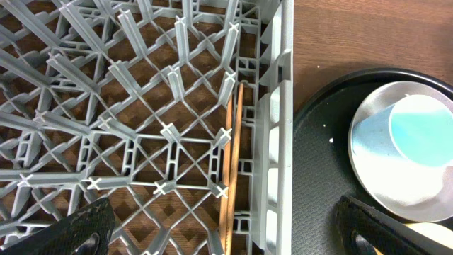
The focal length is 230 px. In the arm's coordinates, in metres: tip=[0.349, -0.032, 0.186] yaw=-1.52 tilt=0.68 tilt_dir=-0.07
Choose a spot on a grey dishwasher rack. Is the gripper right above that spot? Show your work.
Grey dishwasher rack: pixel (272, 142)
Where the gripper would land: (210, 190)
Error right in the image ≈ 0.062 m
Error up in the image ≈ 0.050 m
Image right, in the arm's axes = (cos(yaw), sin(yaw)) = (cos(-1.52), sin(-1.52)) = (0.051, -0.999)
Image up, in the arm's axes = (-sin(yaw), cos(yaw)) = (0.999, 0.051)
Move = error right * image right + error up * image up = 0.062 * (0.051, -0.999) + 0.050 * (0.999, 0.051) = (0.053, -0.059) m
Target = tip + move = (0.349, -0.032) + (0.053, -0.059) = (0.402, -0.091) m
Length of the move = sqrt(0.053^2 + (-0.059)^2) = 0.079 m
Lined up (within 0.02 m)? 0.079 >= 0.02, so no
